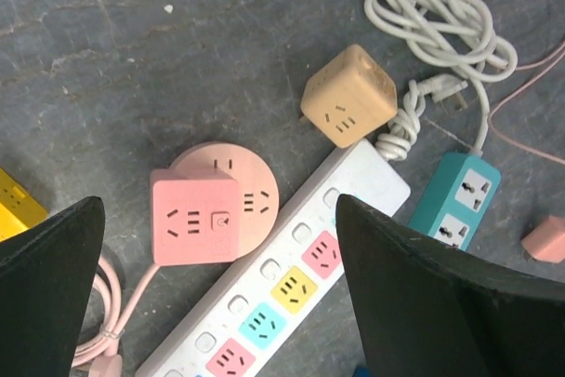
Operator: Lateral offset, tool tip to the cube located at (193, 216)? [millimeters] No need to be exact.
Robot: 18 left
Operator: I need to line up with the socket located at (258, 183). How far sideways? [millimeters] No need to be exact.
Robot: 33 right
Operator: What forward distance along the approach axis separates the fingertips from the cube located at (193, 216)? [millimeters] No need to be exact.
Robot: 61
